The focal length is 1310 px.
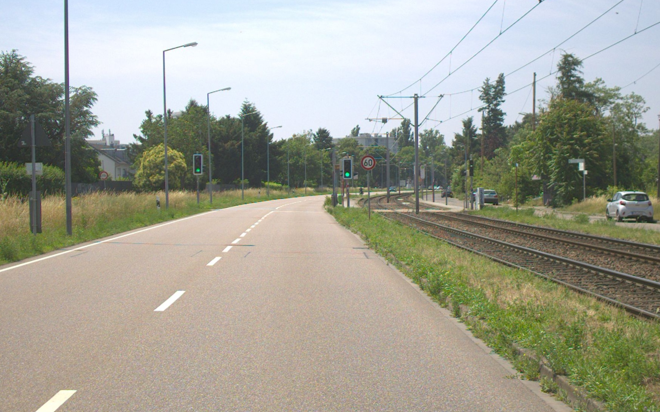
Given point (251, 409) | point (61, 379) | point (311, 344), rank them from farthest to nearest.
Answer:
point (311, 344), point (61, 379), point (251, 409)

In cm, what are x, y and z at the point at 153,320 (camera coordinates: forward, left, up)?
(1476, 199, -129)

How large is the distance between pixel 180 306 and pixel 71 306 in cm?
137

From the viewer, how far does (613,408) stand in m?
8.40

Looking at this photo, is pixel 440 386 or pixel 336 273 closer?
pixel 440 386

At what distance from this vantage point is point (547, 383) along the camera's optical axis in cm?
1013

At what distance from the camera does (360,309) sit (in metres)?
16.5

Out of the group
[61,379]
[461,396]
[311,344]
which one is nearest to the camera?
[461,396]

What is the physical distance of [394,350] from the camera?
490 inches

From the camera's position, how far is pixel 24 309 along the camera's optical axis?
1613cm

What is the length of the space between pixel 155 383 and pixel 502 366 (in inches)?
121

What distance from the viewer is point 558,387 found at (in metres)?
9.67

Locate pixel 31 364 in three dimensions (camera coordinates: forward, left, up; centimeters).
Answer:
(1118, 256, -135)

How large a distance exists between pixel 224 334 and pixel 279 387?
12.0 feet

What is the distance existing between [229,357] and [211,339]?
1.35 metres

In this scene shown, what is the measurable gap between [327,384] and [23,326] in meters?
5.10

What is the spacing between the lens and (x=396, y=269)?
24222mm

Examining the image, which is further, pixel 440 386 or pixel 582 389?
pixel 440 386

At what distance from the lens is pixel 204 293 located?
18633mm

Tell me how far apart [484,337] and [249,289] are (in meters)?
6.71

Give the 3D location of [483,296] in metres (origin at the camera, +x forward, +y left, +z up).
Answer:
(15.51, -1.82, -1.06)

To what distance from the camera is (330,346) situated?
1252 centimetres

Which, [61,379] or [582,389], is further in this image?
[61,379]
